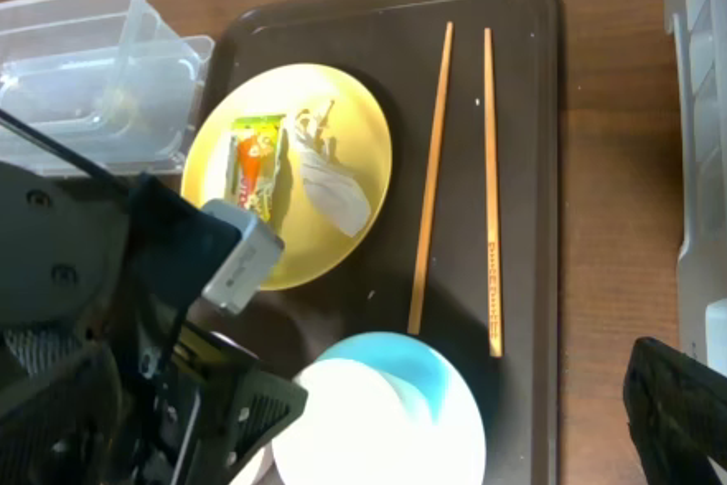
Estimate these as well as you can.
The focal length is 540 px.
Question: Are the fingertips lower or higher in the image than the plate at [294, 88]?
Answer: Lower.

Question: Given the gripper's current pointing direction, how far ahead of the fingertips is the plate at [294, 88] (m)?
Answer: About 0.368m.

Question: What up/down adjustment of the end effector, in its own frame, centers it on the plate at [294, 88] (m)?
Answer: 0.035m down.

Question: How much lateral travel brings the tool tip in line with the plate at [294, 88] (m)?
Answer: 0.058m to the left.

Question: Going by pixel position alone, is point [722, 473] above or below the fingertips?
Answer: Below.

